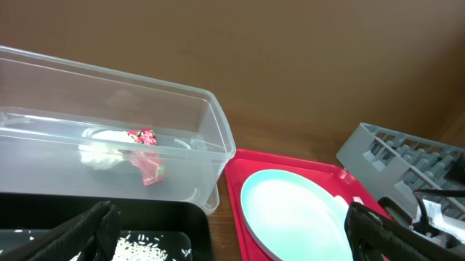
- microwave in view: 0
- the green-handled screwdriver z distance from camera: can't see any green-handled screwdriver
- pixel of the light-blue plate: (298,210)
